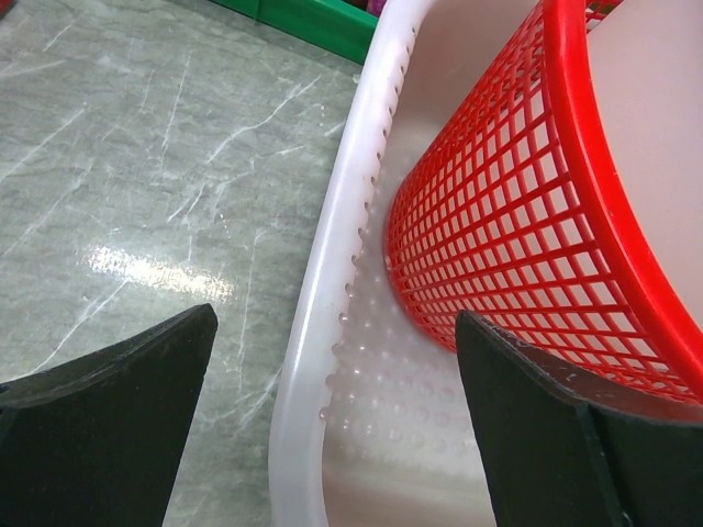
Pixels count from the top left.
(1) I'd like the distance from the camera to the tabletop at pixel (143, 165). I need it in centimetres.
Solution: around 32.1 cm
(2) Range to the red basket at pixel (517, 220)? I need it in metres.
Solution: around 0.167 m
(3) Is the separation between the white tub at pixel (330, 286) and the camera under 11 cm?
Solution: nope
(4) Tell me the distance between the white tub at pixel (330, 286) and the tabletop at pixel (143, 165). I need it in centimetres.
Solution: around 23.0 cm
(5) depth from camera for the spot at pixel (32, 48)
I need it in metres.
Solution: around 0.311 m
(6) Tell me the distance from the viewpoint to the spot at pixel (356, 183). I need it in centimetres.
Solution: around 17.7 cm
